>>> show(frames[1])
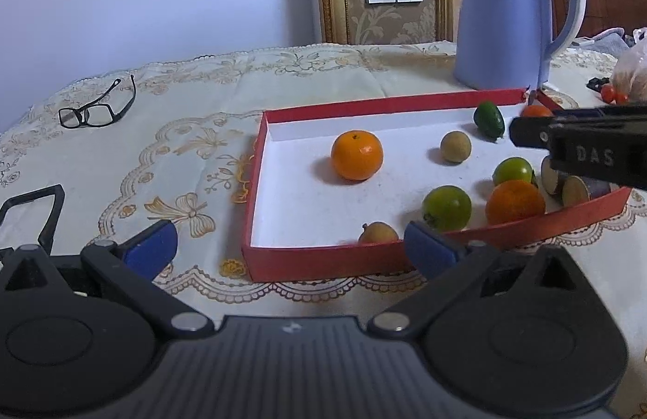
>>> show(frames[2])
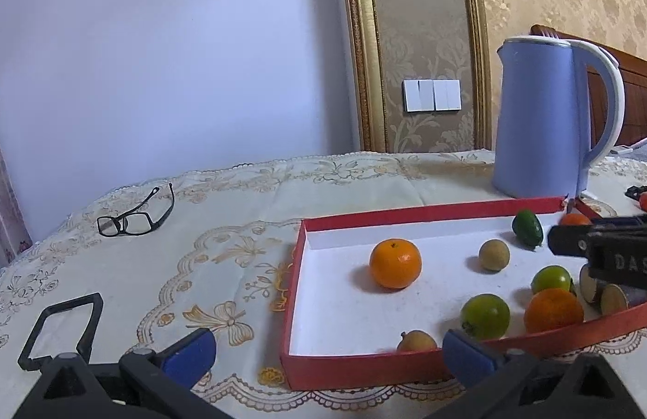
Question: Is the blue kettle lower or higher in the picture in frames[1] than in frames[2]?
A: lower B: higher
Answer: B

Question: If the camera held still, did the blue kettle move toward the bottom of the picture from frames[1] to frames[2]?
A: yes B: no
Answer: A

